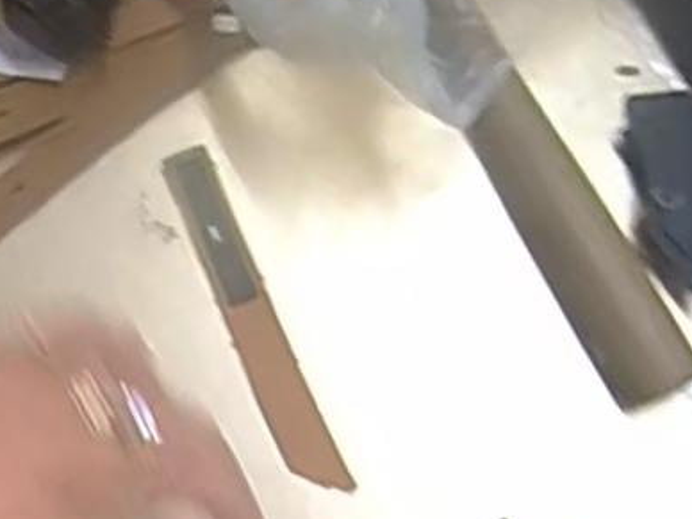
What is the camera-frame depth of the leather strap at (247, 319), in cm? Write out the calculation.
Edge pixels: (177, 152), (326, 488)
Actual size across the view ≈ 12.0 cm
Size in the image = sqrt((326 - 177)^2 + (488 - 152)^2) = 368 px
Focal length ≈ 1200 px
Depth = focal length * actual size / size in the image = 1200 * 12.0 / 368 = 39.1 cm
